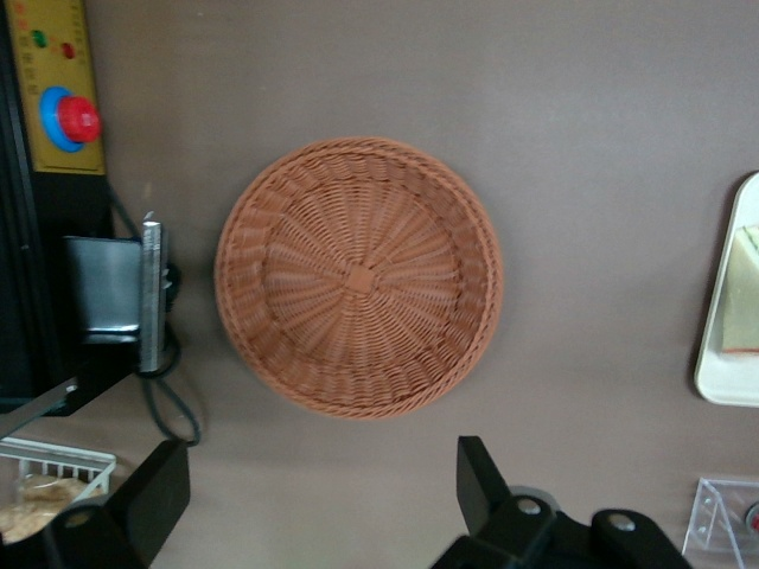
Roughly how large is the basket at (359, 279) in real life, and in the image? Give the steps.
True size ≈ 29.0 cm
Opposite edges: (215, 277), (502, 277)
Apparent size = 502 - 215 = 287 px
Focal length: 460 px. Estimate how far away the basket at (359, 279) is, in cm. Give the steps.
Distance = focal length × true size / apparent size = 460 × 29.0 / 287 = 46.5 cm
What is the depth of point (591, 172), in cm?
48.9
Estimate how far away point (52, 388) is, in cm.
43.2
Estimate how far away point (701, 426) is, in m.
0.55
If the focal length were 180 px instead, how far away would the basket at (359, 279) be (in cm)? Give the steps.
Distance = focal length × true size / apparent size = 180 × 29.0 / 287 = 18.2 cm
